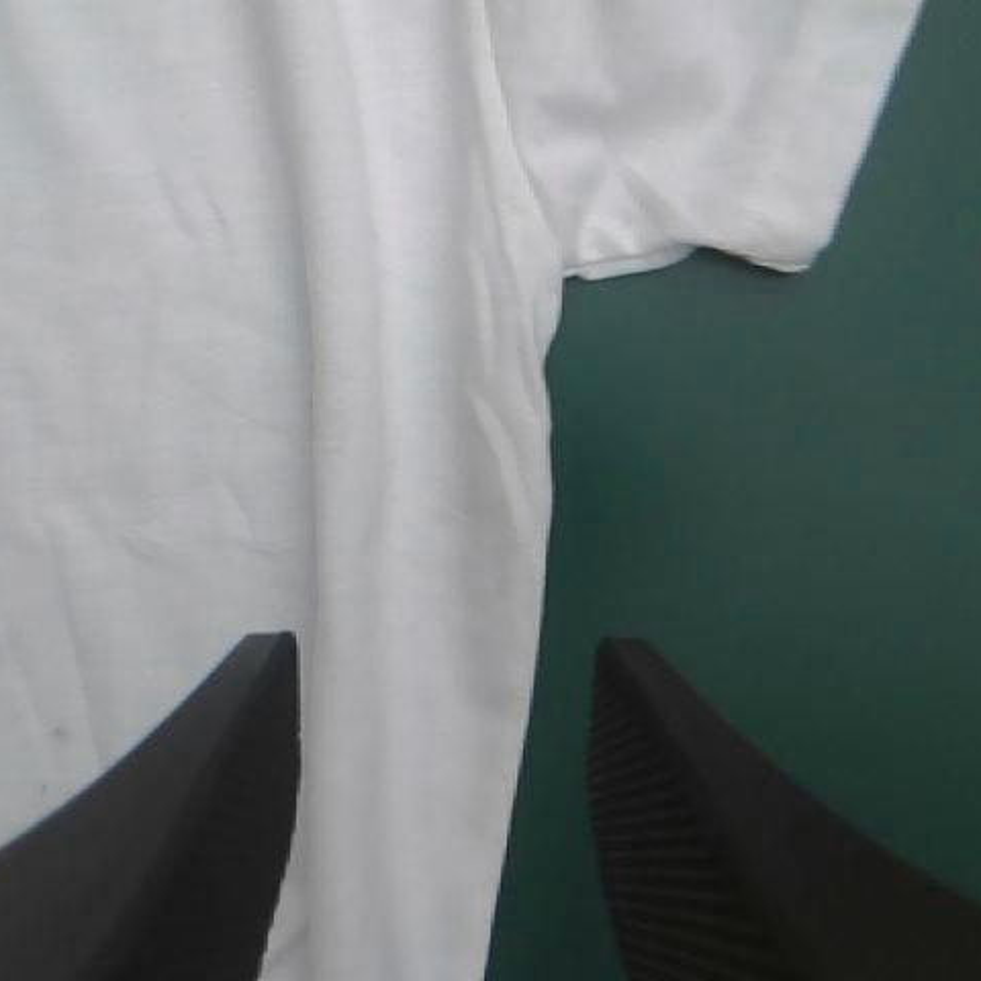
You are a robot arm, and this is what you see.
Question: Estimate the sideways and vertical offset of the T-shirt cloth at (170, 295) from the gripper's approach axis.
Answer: left 0.064 metres and up 0.022 metres

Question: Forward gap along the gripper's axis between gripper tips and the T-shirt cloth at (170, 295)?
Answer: 0.132 metres

